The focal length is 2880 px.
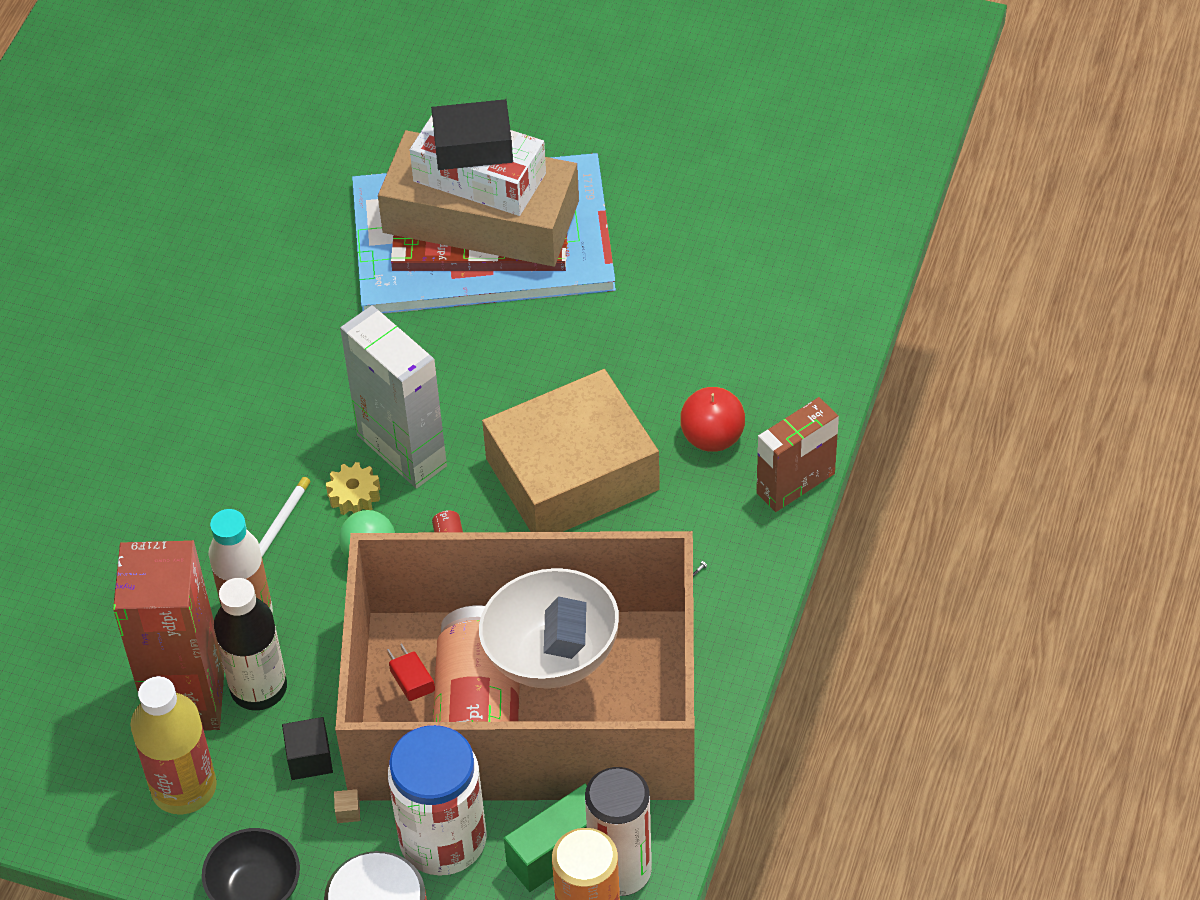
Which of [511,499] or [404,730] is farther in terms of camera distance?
[511,499]

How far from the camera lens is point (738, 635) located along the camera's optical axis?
2.599 m

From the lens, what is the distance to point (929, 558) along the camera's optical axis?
3.463 m

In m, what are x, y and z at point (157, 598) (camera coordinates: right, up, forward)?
(-0.368, -0.124, 2.400)

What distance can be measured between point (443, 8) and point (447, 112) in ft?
1.161

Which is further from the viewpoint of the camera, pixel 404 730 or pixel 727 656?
pixel 727 656

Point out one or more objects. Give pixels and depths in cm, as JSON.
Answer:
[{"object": "box", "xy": [394, 396], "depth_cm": 260.8}, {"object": "can", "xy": [623, 822], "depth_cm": 234.2}]

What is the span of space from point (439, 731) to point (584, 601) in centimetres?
20.8

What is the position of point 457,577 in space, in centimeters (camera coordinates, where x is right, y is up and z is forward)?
(-12.7, -11.4, 257.3)

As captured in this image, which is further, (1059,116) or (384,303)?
(1059,116)

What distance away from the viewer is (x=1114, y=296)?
369.5 centimetres

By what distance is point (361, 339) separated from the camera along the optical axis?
2602 millimetres

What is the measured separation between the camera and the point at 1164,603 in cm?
341.6

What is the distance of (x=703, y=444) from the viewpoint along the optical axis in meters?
2.693

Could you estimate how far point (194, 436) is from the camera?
9.019 feet

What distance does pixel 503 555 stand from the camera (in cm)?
254.4

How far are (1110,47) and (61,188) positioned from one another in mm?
1634

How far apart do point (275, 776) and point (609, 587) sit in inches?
13.37
